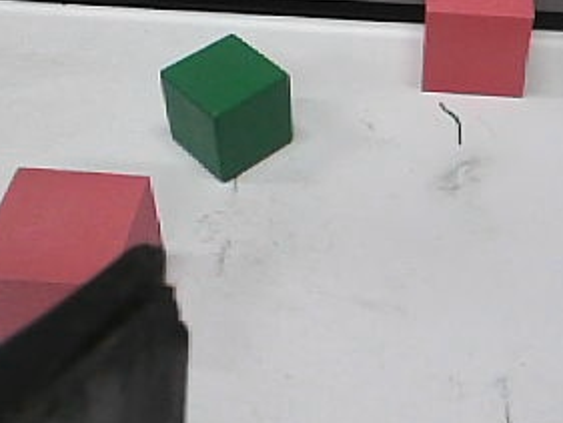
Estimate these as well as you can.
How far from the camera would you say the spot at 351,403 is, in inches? 17.3 in
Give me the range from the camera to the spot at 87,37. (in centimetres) 61.6 cm
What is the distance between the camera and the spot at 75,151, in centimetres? 55.2 cm
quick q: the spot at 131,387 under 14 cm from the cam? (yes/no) Yes
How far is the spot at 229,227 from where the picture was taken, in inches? 20.1 in
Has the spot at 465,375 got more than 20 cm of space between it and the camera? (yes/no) Yes
